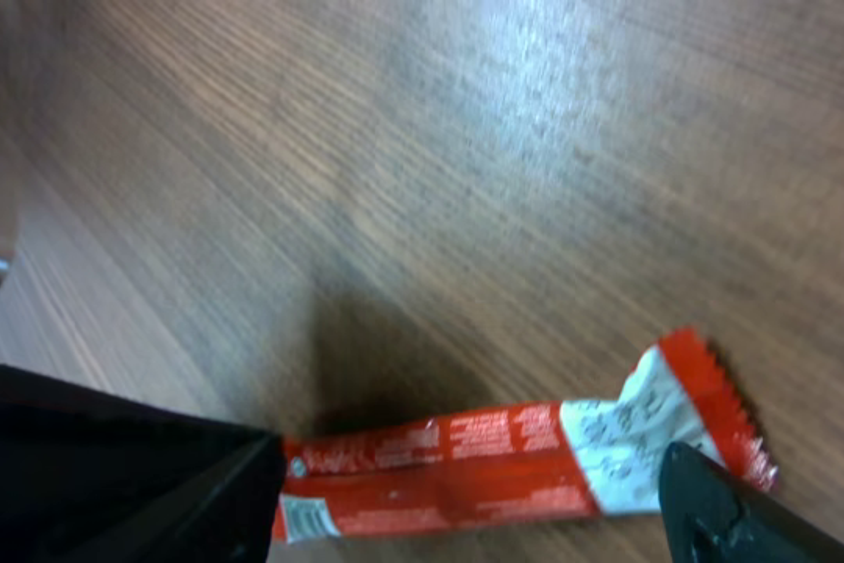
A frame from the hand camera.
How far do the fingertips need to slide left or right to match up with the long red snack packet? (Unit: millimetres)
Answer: 13 millimeters right, approximately.
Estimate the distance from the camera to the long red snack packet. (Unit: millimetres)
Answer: That's 113 millimeters.
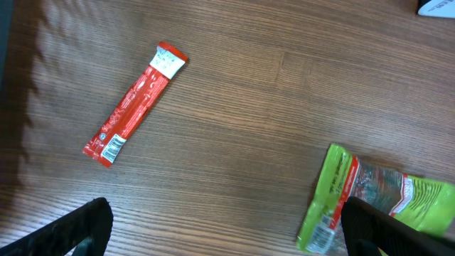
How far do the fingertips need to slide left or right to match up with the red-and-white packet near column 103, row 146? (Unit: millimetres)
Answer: 137 millimeters left, approximately.
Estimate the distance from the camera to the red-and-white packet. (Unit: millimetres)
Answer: That's 252 millimeters.
